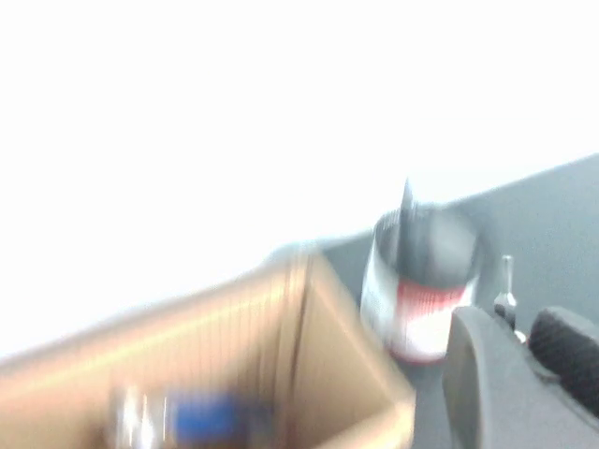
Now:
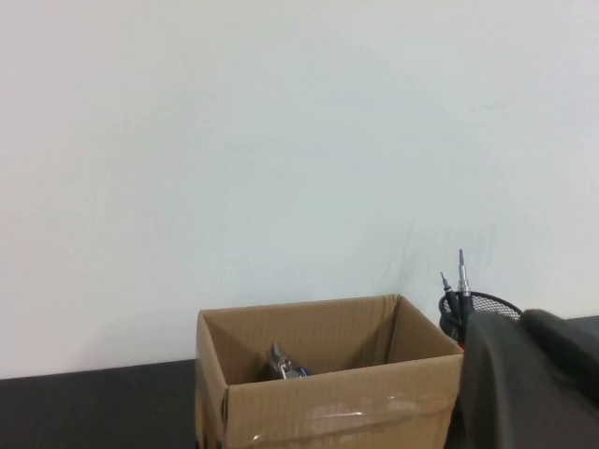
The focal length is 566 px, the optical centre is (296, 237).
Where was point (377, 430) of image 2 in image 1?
out of view
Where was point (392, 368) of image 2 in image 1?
out of view
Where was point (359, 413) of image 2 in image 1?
out of view
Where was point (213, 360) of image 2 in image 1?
out of view
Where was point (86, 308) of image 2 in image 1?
out of view
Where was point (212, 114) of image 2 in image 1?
out of view
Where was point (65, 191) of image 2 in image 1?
out of view
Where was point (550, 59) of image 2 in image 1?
out of view
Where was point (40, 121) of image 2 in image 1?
out of view
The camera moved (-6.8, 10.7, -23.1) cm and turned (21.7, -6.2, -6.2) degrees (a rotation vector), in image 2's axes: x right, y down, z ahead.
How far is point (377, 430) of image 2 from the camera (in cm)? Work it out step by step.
In image 1: out of view, so can't triangulate
Depth by eye ≈ 43.9 cm
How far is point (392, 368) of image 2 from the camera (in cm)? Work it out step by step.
In image 1: out of view, so can't triangulate
Depth by eye ≈ 41.8 cm
